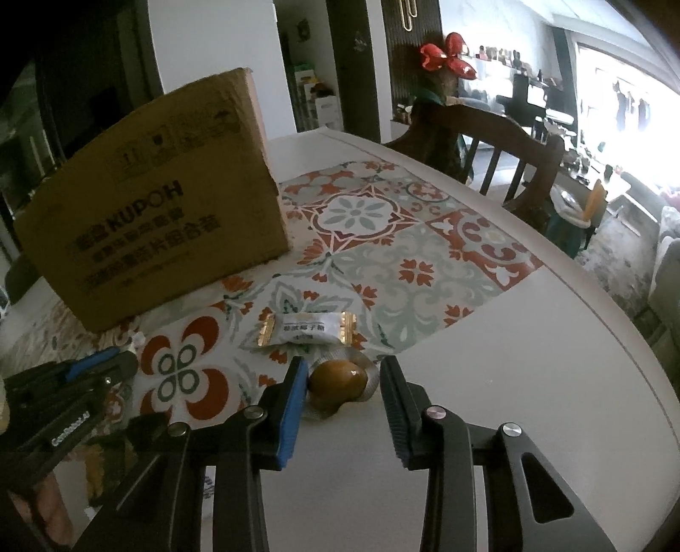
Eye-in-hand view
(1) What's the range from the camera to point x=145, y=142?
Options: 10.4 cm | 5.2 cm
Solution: 10.4 cm
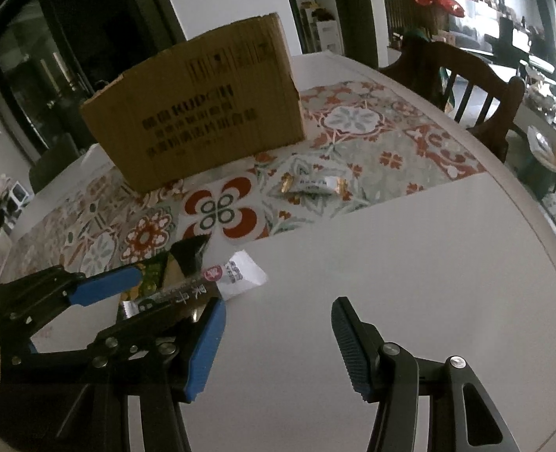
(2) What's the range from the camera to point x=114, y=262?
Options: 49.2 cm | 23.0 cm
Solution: 23.0 cm
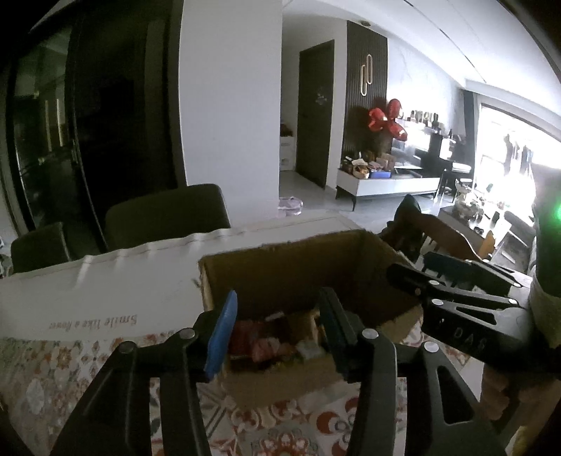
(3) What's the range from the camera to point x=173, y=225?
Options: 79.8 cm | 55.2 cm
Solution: 55.2 cm
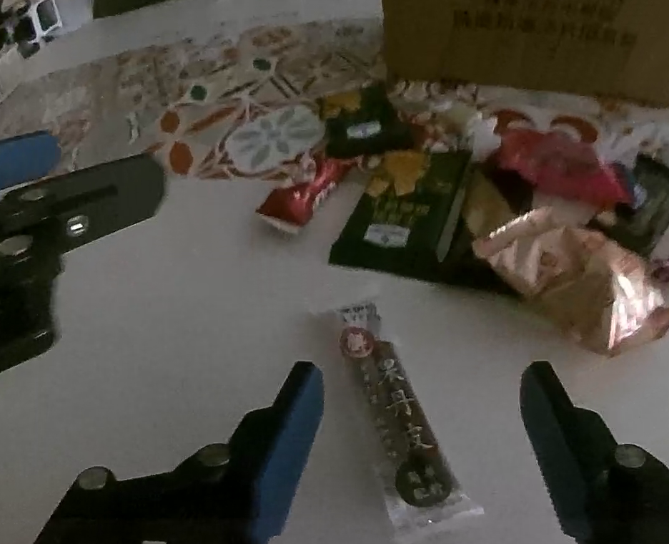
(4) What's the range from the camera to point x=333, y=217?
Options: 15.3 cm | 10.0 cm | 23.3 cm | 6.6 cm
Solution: 23.3 cm
